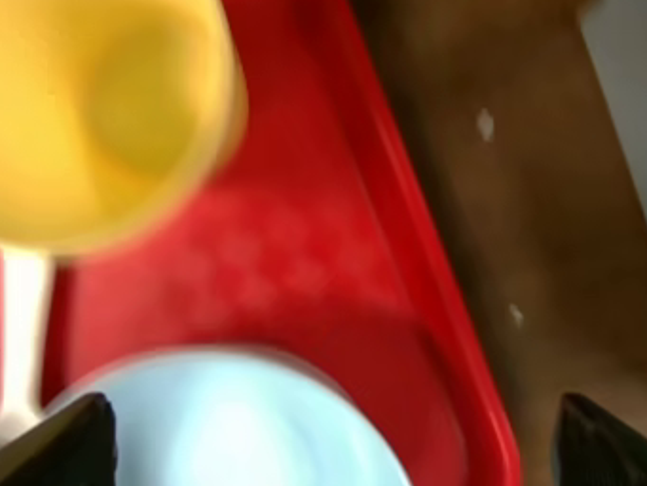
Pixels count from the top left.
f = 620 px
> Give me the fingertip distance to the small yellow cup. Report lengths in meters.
About 0.114 meters.
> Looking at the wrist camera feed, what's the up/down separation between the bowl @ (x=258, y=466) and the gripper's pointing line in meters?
Just 0.093 meters down.
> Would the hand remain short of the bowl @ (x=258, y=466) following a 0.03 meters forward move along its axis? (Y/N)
Y
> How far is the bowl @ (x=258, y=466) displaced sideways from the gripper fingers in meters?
For the bowl @ (x=258, y=466): 0.026 meters left.
